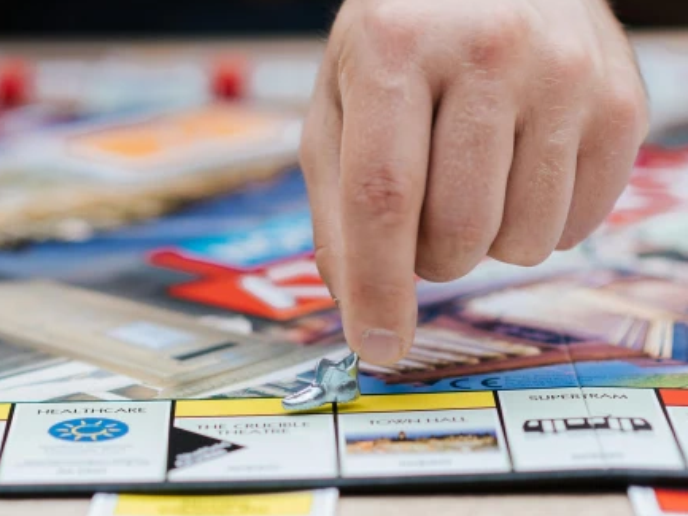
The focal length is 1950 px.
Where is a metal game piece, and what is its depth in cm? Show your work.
Location: (328, 385)
Opposite edges: (285, 408), (356, 369)
Size in pixels = √((356 − 285)² + (408 − 369)²) = 81 px
Real size ≈ 2.2 cm
Depth = focal length × real size / size in pixels = 1950 × 2.2 / 81 = 53.0 cm
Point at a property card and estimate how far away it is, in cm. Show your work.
Location: (216, 513)
Opposite edges: (89, 513), (334, 510)
Size in pixels = √((334 − 89)² + (513 − 510)²) = 245 px
Real size ≈ 6.0 cm
Depth = focal length × real size / size in pixels = 1950 × 6.0 / 245 = 47.8 cm
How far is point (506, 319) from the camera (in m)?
0.56
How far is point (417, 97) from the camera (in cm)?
49.1
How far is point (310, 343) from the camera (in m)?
0.55
